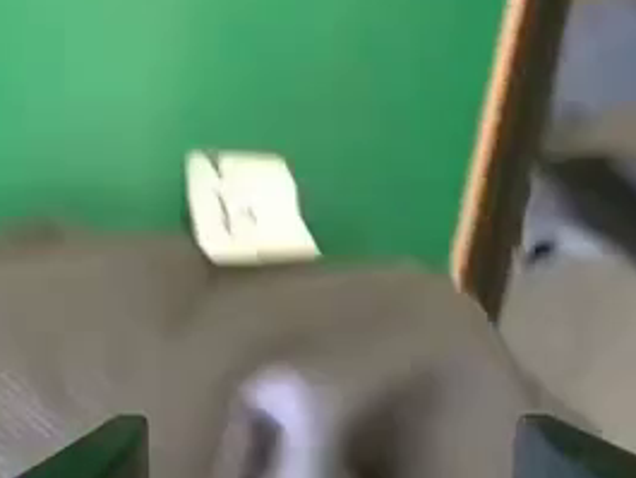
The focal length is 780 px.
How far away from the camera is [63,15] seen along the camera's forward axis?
0.263m

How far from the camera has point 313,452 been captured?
0.178 metres

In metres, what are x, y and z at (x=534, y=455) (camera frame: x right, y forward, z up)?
(0.027, 0.099, -0.028)

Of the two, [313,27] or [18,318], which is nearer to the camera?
[18,318]

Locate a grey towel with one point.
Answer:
[186, 390]

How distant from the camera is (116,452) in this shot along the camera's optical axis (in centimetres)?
8.8

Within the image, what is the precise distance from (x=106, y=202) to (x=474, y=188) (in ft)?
0.471

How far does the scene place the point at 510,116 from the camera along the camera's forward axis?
12.59 inches

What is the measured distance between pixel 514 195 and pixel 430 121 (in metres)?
0.047

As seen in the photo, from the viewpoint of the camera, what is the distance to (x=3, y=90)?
0.257 meters

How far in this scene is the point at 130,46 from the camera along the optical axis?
0.271 meters

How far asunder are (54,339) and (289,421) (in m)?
0.074

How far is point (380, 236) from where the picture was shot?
0.305 m

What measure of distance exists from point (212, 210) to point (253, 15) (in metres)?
0.075

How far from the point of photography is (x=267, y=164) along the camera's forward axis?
28.7 centimetres

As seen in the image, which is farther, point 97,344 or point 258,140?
point 258,140

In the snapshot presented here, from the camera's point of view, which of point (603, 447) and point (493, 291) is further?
point (493, 291)

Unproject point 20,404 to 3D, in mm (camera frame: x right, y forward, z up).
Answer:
(-81, 203, -45)
